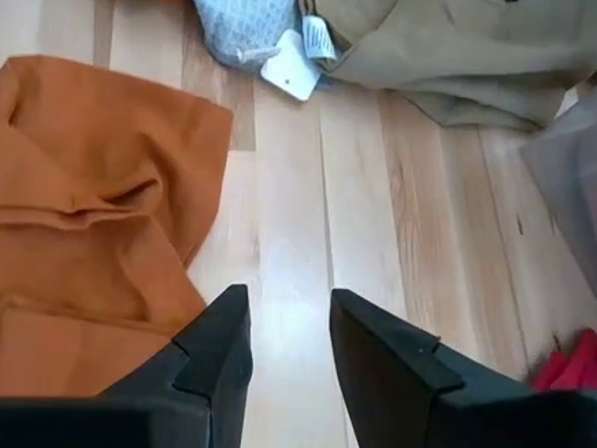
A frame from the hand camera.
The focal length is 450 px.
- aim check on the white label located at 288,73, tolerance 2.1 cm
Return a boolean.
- False
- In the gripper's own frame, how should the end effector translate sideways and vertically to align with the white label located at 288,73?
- 1.5 cm to the right / 4.8 cm up
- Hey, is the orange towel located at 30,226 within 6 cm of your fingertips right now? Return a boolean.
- False
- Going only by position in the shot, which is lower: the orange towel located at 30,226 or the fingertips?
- The fingertips
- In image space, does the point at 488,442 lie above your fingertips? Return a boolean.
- False
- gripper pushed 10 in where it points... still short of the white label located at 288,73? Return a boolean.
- False
